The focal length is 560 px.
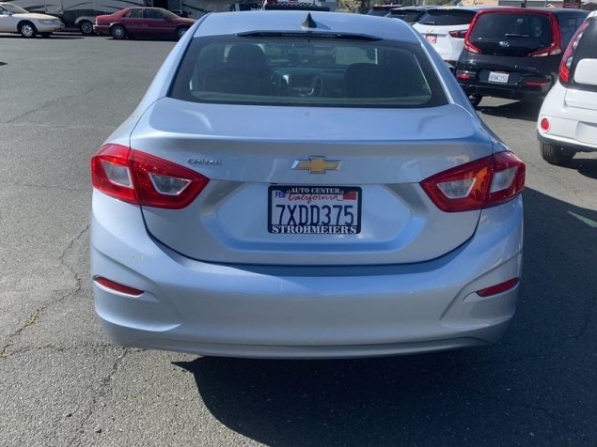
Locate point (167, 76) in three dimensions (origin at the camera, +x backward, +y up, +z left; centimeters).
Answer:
(-277, 73, 65)

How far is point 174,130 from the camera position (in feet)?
7.20

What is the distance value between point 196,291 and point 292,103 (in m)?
0.97

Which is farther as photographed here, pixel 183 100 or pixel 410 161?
pixel 183 100

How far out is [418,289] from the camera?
2.17 meters

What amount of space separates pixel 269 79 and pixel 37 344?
1892 millimetres

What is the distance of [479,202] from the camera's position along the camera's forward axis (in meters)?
2.25

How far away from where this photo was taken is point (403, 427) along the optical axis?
2533mm

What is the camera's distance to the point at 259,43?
3016mm

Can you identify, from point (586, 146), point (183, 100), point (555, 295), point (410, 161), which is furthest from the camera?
point (586, 146)

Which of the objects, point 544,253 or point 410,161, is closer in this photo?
point 410,161

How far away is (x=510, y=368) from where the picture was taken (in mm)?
2910

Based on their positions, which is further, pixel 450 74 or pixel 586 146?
pixel 586 146

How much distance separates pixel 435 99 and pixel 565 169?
14.6 ft

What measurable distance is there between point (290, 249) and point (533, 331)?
1.82m

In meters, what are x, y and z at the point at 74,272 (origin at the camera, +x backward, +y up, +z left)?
(-3.89, -0.34, 1.53)

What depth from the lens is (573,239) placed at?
175 inches

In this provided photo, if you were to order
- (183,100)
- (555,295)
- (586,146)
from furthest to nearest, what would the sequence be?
(586,146)
(555,295)
(183,100)

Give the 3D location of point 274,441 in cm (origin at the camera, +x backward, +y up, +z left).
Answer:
(-246, -95, 10)

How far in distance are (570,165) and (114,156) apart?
587 centimetres

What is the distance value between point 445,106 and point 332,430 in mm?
1580

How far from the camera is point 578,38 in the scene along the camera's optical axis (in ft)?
19.2

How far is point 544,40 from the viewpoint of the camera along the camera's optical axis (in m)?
8.67
